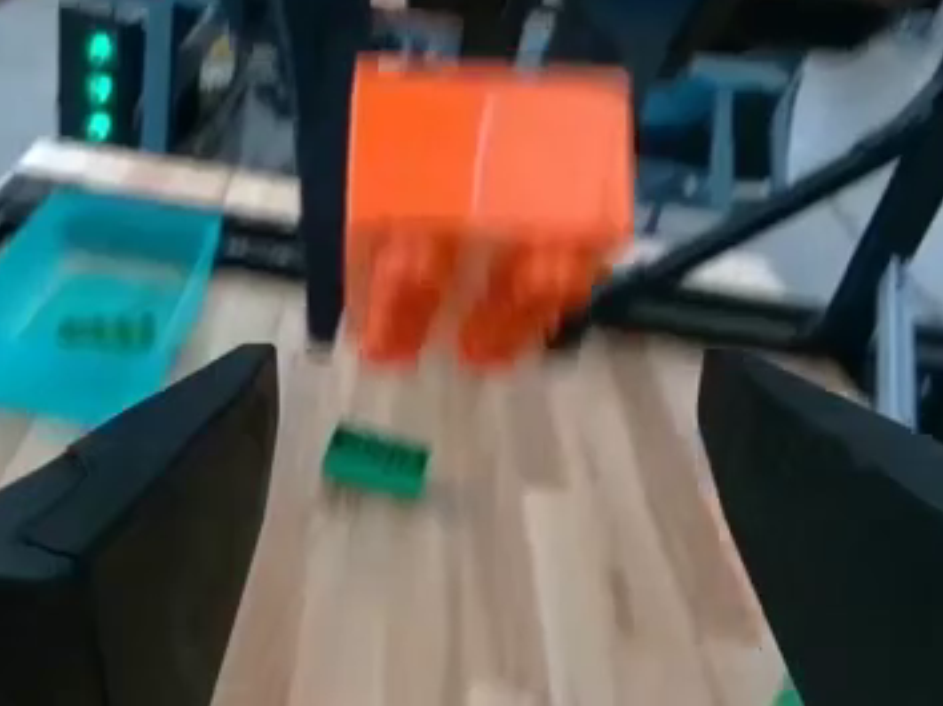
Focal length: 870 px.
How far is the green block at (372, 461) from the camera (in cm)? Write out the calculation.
Actual size ≈ 6.1 cm
Opposite edges: (328, 450), (424, 474)
Apparent size = √((424 − 328)² + (474 − 450)²) = 99 px
Depth = focal length × actual size / apparent size = 870 × 6.1 / 99 = 53.6 cm
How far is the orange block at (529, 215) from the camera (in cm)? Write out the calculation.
Actual size ≈ 3.2 cm
Opposite edges: (347, 207), (629, 220)
Apparent size = √((629 − 347)² + (220 − 207)²) = 282 px
Depth = focal length × actual size / apparent size = 870 × 3.2 / 282 = 9.9 cm
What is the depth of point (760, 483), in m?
0.092
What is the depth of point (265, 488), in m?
0.100
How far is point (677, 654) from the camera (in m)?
0.478
